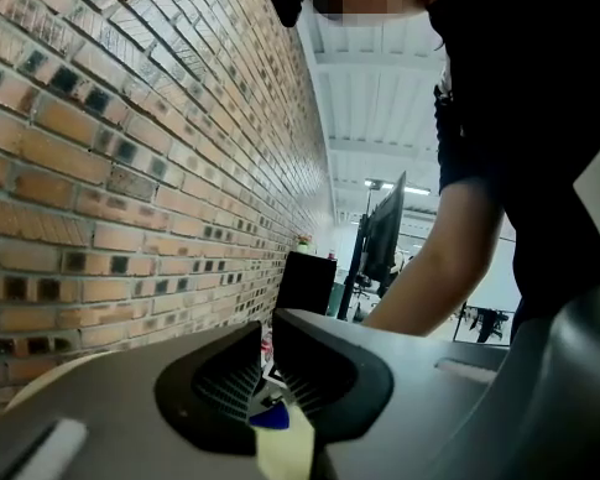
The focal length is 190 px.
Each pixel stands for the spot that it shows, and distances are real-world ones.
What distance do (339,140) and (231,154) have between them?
3.003 metres

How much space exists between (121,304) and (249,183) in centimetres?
65.4

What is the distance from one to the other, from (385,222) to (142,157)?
1.432 meters

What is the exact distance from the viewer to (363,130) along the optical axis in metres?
2.698

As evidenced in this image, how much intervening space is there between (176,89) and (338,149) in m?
3.184

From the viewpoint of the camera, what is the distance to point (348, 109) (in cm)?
227.0

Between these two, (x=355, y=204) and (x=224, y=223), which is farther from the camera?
(x=355, y=204)

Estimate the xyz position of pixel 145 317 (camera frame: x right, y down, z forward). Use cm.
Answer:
(-40.9, 22.5, 39.0)

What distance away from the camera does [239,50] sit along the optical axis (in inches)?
18.06

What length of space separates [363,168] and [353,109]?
1831 mm

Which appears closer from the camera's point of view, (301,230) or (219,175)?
(219,175)

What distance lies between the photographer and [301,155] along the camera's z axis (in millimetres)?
1444

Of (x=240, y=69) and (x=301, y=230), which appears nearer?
(x=240, y=69)

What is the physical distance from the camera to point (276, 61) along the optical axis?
2.364 feet

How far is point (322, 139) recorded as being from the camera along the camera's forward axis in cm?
219.8

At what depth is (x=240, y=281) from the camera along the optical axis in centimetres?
90.3

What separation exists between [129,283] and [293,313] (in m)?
0.465

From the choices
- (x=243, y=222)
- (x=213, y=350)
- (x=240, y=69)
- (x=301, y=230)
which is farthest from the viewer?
(x=301, y=230)

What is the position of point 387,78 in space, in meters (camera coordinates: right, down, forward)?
(1.059, -1.756, 1.596)

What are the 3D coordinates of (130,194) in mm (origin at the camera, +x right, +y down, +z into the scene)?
(-364, -92, 297)

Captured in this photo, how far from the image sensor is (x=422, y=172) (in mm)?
3485

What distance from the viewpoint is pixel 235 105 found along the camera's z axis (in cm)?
54.8

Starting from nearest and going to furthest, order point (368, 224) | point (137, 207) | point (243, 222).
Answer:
point (137, 207) < point (243, 222) < point (368, 224)
